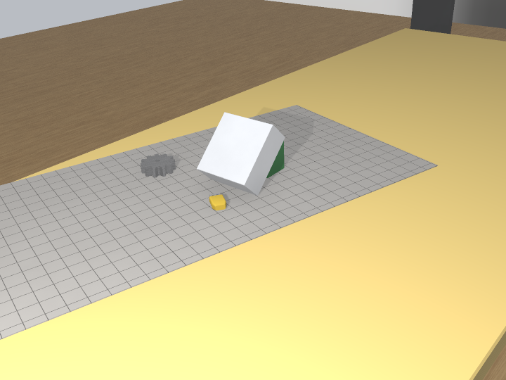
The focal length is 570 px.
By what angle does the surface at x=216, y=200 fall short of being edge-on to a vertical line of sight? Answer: 88°.
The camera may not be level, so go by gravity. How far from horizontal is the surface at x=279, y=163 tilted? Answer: 90°.
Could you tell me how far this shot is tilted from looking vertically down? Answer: 62°.
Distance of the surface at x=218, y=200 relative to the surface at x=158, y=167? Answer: 0.132 m.
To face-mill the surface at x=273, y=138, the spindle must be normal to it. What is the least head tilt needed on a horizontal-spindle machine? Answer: 0°.
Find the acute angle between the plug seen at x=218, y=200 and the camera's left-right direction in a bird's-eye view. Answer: 74°.
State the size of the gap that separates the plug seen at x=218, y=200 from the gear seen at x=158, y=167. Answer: 0.098 m.
